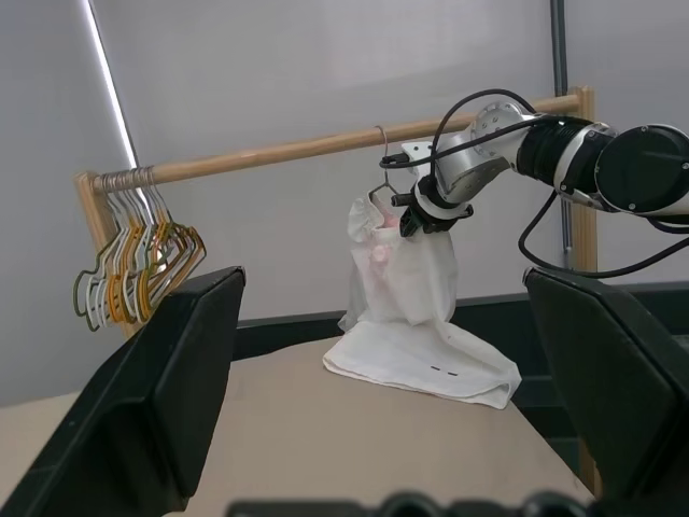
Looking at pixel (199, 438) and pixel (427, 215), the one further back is pixel (427, 215).
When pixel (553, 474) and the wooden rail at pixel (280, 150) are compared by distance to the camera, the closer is pixel (553, 474).
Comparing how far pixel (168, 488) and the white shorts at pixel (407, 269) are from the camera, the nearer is pixel (168, 488).
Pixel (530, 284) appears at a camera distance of 0.101 meters.
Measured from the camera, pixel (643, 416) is 0.065 meters away.
